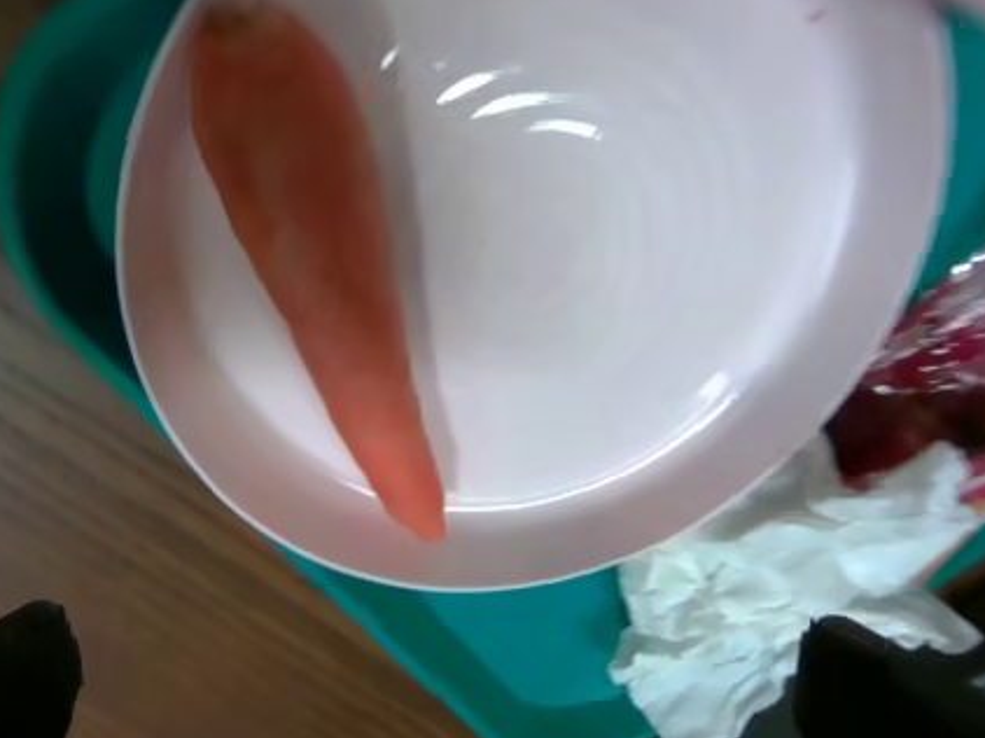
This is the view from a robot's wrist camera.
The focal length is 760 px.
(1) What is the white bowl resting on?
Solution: The white bowl is resting on a teal tray.
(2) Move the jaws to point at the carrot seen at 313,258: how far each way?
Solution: Roughly 2.3 cm left and 2.9 cm up.
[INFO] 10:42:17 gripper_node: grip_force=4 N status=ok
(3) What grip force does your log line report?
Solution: The log line reports a grip force of 4 N.
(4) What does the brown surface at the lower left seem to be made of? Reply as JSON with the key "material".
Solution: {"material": "wood"}
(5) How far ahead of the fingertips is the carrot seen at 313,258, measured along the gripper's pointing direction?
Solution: About 6.9 cm, forward only.
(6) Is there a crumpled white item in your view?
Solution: Yes, there is a crumpled white item near the lower right.
